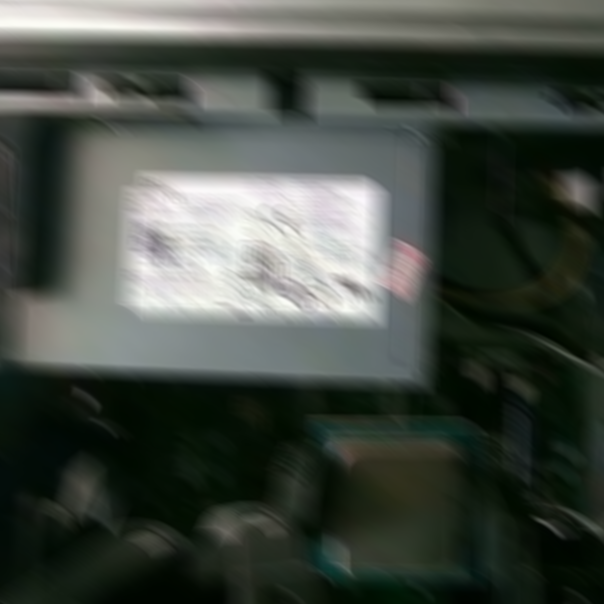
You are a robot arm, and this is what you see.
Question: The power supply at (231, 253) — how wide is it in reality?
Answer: 7.8 centimeters

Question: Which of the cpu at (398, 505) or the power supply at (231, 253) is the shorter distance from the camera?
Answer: The cpu

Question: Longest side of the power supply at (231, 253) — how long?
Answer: 11.7 centimeters

